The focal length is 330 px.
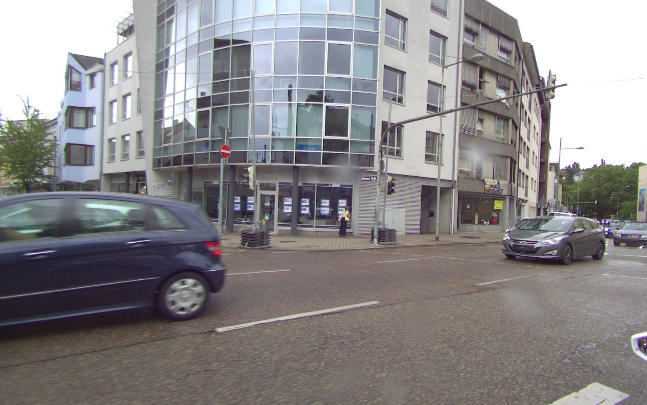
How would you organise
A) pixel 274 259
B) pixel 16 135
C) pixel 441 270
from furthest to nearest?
pixel 16 135 > pixel 274 259 > pixel 441 270

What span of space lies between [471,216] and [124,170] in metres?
28.9

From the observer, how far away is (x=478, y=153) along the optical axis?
2405 cm

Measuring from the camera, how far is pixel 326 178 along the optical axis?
58.5ft

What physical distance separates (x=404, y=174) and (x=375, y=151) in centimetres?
277

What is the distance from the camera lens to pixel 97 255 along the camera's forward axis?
3.79 metres

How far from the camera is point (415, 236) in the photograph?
17698 millimetres

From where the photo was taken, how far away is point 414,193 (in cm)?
2049

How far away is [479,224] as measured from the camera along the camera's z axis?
80.2ft

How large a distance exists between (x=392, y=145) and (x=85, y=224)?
16867mm

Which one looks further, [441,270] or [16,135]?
[16,135]

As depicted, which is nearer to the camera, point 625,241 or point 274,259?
point 274,259

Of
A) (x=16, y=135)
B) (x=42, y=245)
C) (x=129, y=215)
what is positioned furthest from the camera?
(x=16, y=135)

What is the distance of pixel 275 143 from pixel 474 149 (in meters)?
14.6

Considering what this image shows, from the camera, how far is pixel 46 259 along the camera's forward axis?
3.52m

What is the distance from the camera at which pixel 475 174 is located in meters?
24.0

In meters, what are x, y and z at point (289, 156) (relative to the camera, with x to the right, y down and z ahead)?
(-1.84, -2.37, 16.74)

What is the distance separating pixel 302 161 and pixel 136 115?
14.8 metres

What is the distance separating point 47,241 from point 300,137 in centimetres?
1395

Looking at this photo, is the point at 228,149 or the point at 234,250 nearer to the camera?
the point at 234,250

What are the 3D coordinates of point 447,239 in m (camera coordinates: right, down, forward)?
(6.32, 1.71, 17.22)

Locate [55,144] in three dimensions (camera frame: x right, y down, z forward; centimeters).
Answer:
(-3120, -669, 3831)

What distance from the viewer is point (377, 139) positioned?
18.4 metres
